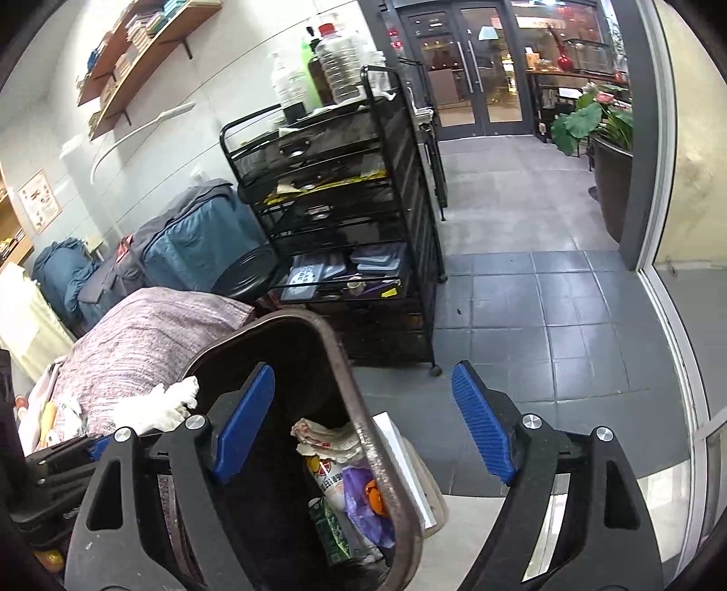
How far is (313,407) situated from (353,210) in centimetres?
38.6

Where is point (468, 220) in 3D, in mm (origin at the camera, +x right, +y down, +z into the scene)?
(651, -465, 1630)

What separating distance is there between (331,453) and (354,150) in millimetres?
503

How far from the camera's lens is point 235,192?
110.7 cm

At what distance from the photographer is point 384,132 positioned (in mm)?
427

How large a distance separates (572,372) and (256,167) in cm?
108.8

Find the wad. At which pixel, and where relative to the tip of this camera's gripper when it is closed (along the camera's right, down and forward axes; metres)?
[159, 407], offset (-0.150, 0.045, 0.021)

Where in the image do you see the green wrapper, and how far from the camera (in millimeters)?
(330, 523), 312 millimeters

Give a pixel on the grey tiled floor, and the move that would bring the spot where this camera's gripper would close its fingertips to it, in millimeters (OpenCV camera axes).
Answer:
(568, 318), offset (784, 58, 738)

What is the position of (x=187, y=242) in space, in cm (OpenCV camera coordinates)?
(-62.3, -18.1, 83.2)

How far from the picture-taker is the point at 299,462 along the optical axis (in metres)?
0.421

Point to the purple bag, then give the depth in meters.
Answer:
(361, 505), 0.305 meters

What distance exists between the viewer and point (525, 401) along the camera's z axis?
2.380 ft

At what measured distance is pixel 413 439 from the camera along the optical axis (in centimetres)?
76.2

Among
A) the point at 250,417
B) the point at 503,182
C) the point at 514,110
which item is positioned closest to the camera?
the point at 250,417

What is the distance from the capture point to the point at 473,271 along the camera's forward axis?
123.4cm

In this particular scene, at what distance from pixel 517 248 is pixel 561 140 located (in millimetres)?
753

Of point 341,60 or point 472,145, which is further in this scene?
point 472,145

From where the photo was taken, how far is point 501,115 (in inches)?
114.72

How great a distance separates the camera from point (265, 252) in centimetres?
92.8

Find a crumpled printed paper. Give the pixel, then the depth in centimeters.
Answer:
[327,439], 39.5 centimeters

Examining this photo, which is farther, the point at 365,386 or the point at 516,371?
the point at 365,386

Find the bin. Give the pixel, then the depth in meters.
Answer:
(364,437), 0.178 meters
